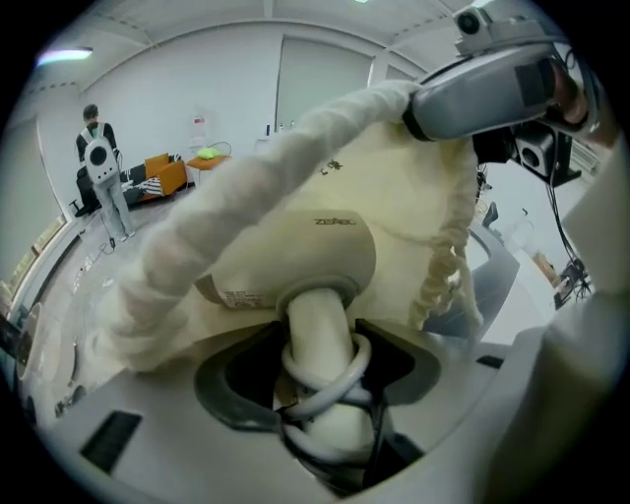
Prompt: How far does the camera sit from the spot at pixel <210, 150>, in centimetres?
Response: 142.9 centimetres

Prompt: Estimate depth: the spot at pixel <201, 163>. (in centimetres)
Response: 137.2 centimetres

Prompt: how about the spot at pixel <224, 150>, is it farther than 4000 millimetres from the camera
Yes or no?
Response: no

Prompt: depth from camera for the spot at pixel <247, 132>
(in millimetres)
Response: 1838 millimetres

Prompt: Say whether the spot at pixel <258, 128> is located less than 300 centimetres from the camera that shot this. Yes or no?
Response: yes

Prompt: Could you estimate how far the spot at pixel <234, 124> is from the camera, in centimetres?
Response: 169.5 centimetres

